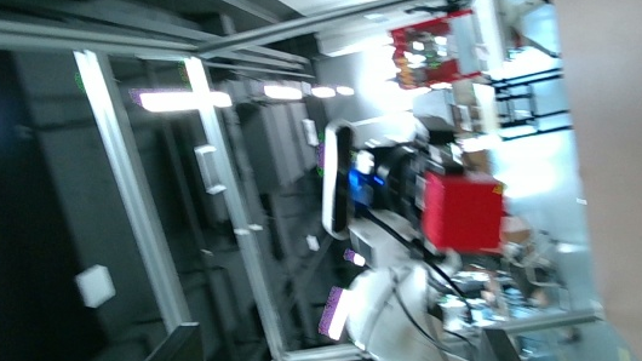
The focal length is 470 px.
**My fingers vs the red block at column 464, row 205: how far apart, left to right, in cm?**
Right by 7.2 cm.

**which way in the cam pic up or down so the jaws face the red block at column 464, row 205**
Up.

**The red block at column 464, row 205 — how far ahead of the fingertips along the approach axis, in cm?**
Approx. 16.1 cm.

